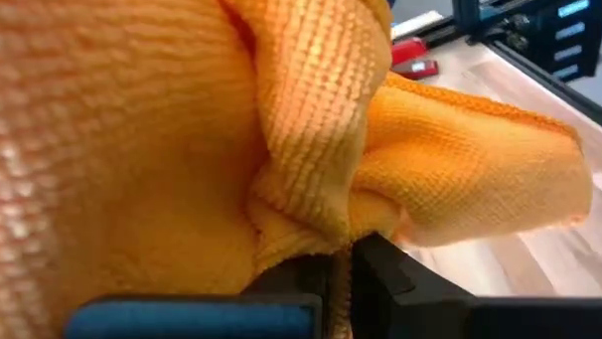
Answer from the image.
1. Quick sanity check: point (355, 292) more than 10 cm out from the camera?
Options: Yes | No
No
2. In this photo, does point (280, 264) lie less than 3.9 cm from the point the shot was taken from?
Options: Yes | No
No
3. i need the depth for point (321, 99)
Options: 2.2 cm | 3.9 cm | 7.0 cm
7.0 cm
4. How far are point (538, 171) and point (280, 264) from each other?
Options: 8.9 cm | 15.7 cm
8.9 cm
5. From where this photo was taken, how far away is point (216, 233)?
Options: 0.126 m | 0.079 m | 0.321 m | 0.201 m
0.079 m
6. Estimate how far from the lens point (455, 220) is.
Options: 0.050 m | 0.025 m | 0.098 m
0.098 m
